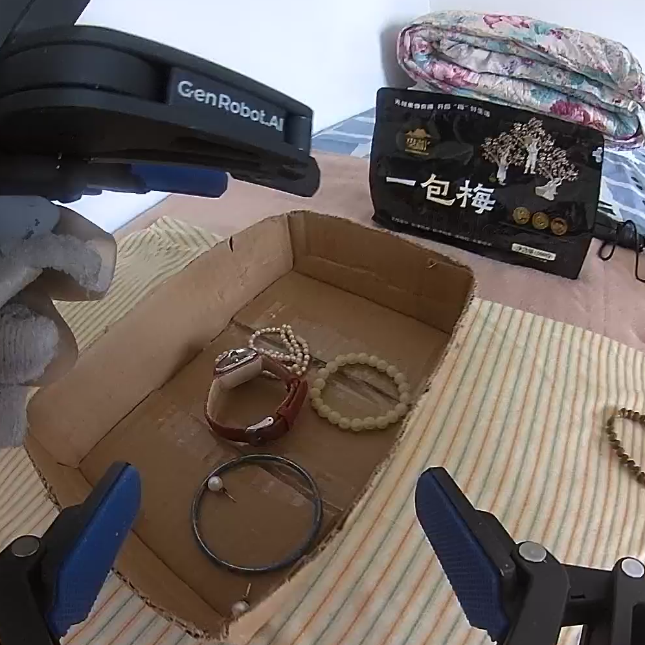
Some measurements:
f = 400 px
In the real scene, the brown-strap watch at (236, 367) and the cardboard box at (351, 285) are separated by 12 centimeters, point to point.
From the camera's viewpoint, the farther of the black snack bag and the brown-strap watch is the black snack bag.
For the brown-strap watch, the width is 6 centimeters.
